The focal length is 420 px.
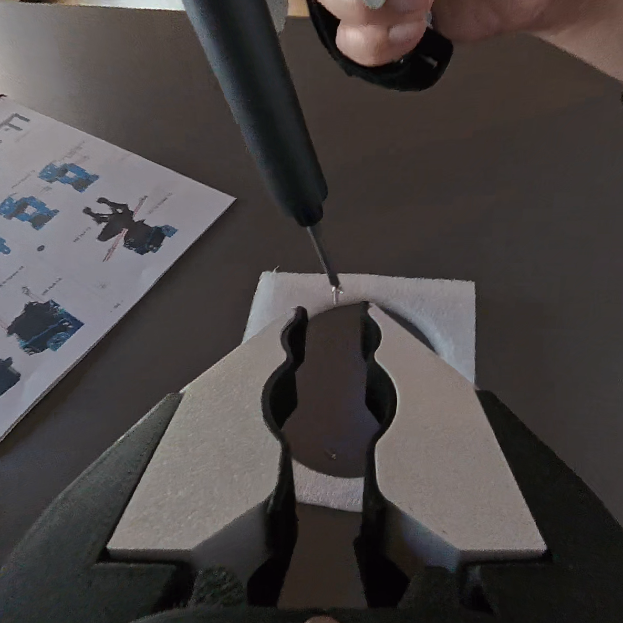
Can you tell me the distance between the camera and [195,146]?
0.338 m

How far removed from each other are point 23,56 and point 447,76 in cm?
41.3

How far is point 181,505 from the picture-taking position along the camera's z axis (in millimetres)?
69

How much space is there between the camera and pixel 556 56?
0.321 meters

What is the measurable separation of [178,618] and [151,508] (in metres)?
0.022

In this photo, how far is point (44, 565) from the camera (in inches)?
2.43

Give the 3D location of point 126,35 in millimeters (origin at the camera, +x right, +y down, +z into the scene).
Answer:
(-177, -263, 451)

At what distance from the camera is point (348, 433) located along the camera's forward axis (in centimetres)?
19.7

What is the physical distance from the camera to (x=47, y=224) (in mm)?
318

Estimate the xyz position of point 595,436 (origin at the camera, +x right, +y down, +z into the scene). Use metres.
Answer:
(0.128, 0.057, 0.176)

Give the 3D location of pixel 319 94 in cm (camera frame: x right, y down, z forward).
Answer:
(0.8, -16.6, 34.7)

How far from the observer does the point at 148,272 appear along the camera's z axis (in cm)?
27.5

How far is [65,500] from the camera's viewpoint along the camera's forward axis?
0.236 ft

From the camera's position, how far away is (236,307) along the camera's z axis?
250mm
